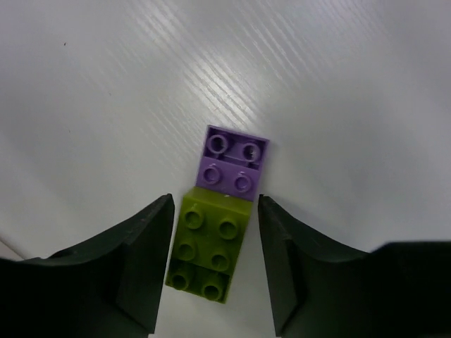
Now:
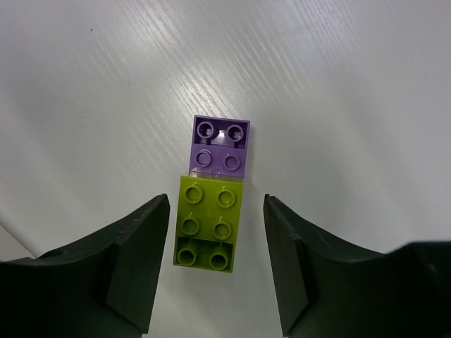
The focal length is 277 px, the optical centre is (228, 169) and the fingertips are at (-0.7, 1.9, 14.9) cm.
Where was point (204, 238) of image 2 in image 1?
[201, 264]
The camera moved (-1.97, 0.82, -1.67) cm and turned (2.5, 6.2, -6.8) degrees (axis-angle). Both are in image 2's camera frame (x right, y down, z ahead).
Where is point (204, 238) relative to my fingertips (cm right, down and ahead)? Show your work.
In image 1: (201, 264)
Lens distortion: small
Without the rotation = (201, 264) rotated by (-2.5, -6.2, 6.8) degrees = (157, 274)
Shift in x = 157 − 204 = -47 px
Pixels from centre = 157 − 228 = -71 px
Depth = (focal length × move right − pixels from centre × move ahead) / shift = (277 × (-1.97) − (-71) × (-1.67)) / (-47) = (-545.69 − 118.57) / (-47) = -664.26 / (-47) = 14.1 cm
Right of the camera = (x − centre x) × depth / focal length = (204 − 228) × 14.1 / 277 = -1.2 cm
Down from the camera = (y − centre y) × depth / focal length = (238 − 169) × 14.1 / 277 = 3.5 cm
Offset = (right, down, depth) − fingertips = (-1.2, 3.5, 14.1) − (-0.7, 1.9, 14.9) = (-0.5, 1.6, -0.8) cm
If I closed now, would that point be between the fingertips? yes
